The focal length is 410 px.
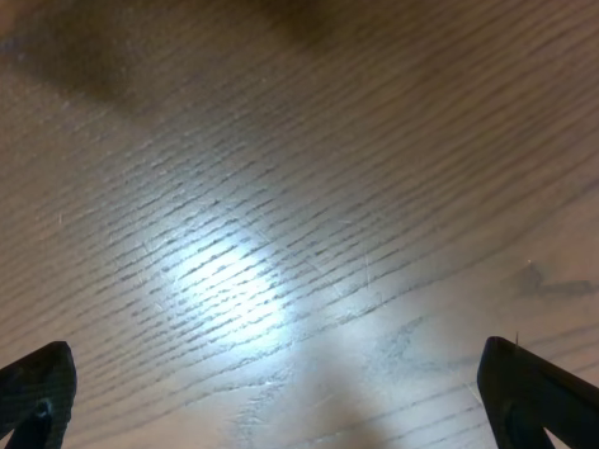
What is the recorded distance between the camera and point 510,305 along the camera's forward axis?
8.10 inches

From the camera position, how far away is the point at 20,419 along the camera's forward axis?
7.6 centimetres

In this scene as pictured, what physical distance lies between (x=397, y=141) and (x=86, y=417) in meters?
0.197

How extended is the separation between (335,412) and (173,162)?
0.155 m

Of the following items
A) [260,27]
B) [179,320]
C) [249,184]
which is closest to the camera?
[260,27]

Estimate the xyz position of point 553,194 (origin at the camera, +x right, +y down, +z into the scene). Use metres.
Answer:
(0.109, -0.013, 0.184)

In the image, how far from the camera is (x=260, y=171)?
16.0cm

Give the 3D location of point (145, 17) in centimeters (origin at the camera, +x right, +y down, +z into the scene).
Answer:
(-5.2, -6.9, 13.3)

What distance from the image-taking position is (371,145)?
163 millimetres

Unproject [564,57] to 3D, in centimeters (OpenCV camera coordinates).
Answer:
(9.9, -6.3, 16.0)

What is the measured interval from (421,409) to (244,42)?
20.3 centimetres

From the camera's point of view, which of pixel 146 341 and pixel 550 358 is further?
pixel 550 358

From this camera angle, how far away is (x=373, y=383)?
0.704 feet

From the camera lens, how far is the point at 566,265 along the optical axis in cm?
20.1

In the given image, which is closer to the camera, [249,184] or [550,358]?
[249,184]

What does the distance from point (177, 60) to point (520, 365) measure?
133 mm

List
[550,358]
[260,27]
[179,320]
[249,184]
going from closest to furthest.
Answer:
1. [260,27]
2. [249,184]
3. [179,320]
4. [550,358]

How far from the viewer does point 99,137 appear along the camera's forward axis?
14.6 cm

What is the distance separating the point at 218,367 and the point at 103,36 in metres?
0.149

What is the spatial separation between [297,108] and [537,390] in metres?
0.114

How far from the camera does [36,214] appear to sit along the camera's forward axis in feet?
0.505

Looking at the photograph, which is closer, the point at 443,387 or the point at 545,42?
the point at 545,42

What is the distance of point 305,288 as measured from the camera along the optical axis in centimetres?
18.5
